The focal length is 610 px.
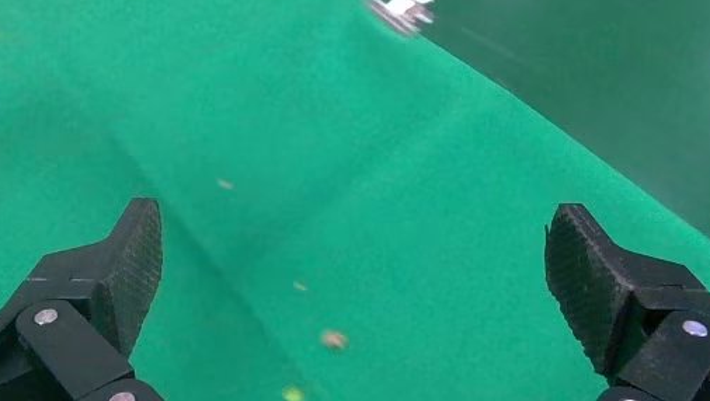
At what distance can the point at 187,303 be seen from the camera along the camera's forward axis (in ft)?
1.787

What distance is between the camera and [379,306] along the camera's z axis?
506 millimetres

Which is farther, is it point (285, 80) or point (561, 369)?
point (285, 80)

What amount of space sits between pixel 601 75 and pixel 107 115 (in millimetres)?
509

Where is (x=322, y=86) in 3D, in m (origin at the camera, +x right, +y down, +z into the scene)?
(-0.035, -0.117, 0.625)

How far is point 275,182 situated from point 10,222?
29.4 cm

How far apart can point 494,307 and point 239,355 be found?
21.2 cm

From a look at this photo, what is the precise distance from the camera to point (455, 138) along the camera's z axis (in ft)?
1.839

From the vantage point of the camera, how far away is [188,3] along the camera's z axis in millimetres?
721

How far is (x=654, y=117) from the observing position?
1.729 feet

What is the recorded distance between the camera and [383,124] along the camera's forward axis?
585 millimetres

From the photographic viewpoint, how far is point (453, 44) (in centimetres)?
60.6

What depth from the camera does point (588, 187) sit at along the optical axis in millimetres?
513

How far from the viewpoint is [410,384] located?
1.553ft

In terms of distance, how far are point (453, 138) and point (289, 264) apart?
7.34 inches

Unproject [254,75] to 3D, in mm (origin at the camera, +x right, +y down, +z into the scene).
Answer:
(-109, -135, 651)

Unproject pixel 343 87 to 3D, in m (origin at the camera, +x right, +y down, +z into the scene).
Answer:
(-0.013, -0.115, 0.619)

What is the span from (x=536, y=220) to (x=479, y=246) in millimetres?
51

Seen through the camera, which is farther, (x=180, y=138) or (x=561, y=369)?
(x=180, y=138)

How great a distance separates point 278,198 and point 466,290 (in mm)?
193
